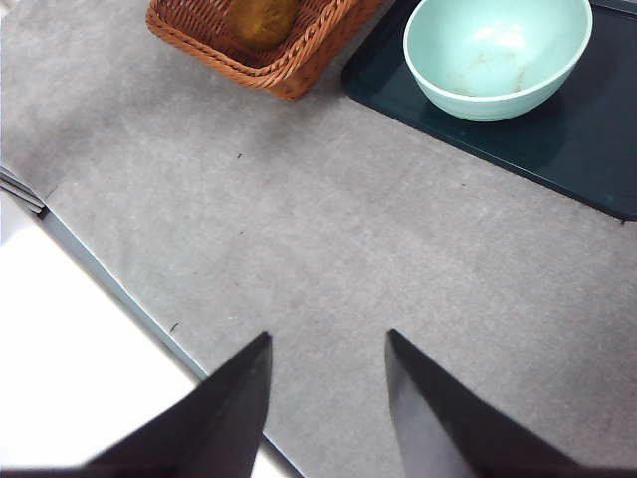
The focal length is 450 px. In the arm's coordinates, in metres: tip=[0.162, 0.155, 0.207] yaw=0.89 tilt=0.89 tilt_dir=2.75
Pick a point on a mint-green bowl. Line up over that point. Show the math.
Mint-green bowl: at (488, 59)
Where the gripper would land: (425, 414)
Error right in the picture ≈ 0.076 m
Error up in the picture ≈ 0.259 m
Picture right, in the arm's axes = (cos(yaw), sin(yaw)) = (cos(0.89), sin(0.89)) = (0.629, 0.777)
Picture up, in the arm's axes = (-sin(yaw), cos(yaw)) = (-0.777, 0.629)
Move = error right × picture right + error up × picture up = 0.076 × (0.629, 0.777) + 0.259 × (-0.777, 0.629) = (-0.153, 0.222) m
Target = tip + move = (0.162, 0.155) + (-0.153, 0.222) = (0.009, 0.377) m
Length of the move = √((-0.153)² + 0.222²) = 0.270 m
Lined up before moving (within 0.02 m)? 0.270 ≥ 0.02, so no
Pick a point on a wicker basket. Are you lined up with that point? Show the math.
Wicker basket: at (191, 25)
Where the gripper would land: (425, 414)
Error right in the picture ≈ -0.189 m
Error up in the picture ≈ 0.364 m
Picture right, in the arm's axes = (cos(yaw), sin(yaw)) = (cos(0.89), sin(0.89)) = (0.629, 0.777)
Picture up, in the arm's axes = (-sin(yaw), cos(yaw)) = (-0.777, 0.629)
Move = error right × picture right + error up × picture up = -0.189 × (0.629, 0.777) + 0.364 × (-0.777, 0.629) = (-0.402, 0.082) m
Target = tip + move = (0.162, 0.155) + (-0.402, 0.082) = (-0.240, 0.237) m
Length of the move = √((-0.402)² + 0.082²) = 0.410 m
Lined up (within 0.02 m)? 0.410 ≥ 0.02, so no
